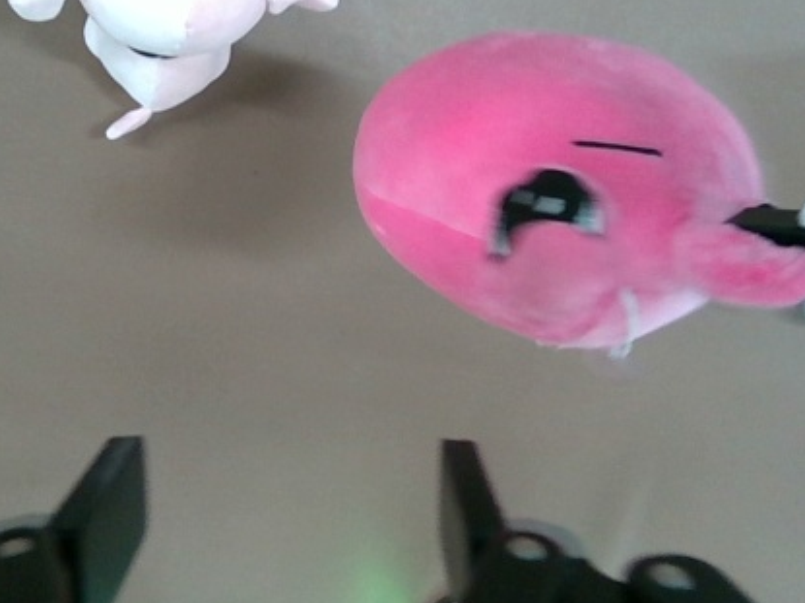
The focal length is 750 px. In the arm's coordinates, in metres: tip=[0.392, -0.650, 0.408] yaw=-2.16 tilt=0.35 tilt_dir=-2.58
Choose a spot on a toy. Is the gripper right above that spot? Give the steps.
Toy: at (565, 200)
Where the gripper would land: (141, 186)
Gap right in the picture ~ 0.161 m
Gap up in the picture ~ 0.027 m
Picture right, in the arm's axes = (cos(yaw), sin(yaw)) = (cos(-2.16), sin(-2.16)) = (-0.556, -0.831)
Picture up, in the arm's axes = (-sin(yaw), cos(yaw)) = (0.831, -0.556)
Move = gap right * picture right + gap up * picture up = 0.161 * (-0.556, -0.831) + 0.027 * (0.831, -0.556) = (-0.067, -0.149) m
New position = tip + move = (0.392, -0.650) + (-0.067, -0.149) = (0.325, -0.799) m
Length of the move = sqrt((-0.067)**2 + (-0.149)**2) = 0.163 m
Lined up (within 0.02 m)? 0.163 >= 0.02, so no
